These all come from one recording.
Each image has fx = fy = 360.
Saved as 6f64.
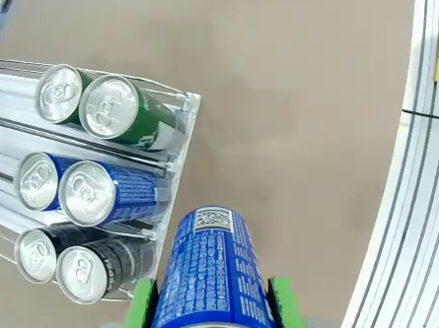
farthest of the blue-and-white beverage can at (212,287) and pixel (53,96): Pixel (53,96).
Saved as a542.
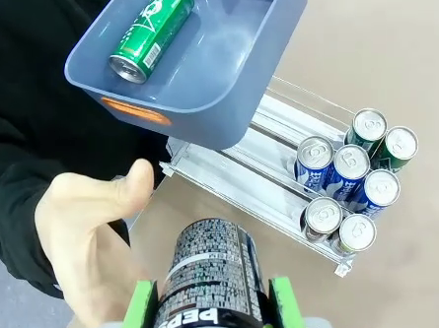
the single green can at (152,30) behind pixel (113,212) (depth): 18.6 cm.
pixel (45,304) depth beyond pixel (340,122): 88.4 cm.
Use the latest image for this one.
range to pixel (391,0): 71.5 cm.
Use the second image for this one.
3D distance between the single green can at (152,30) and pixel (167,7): 3.8 cm.
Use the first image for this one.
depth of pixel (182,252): 15.5 cm.
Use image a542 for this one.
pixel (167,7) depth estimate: 41.0 cm.
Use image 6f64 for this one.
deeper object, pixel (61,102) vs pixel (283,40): Pixel (283,40).
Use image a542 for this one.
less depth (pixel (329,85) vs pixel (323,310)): Pixel (323,310).
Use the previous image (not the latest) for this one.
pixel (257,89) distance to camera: 39.6 cm.
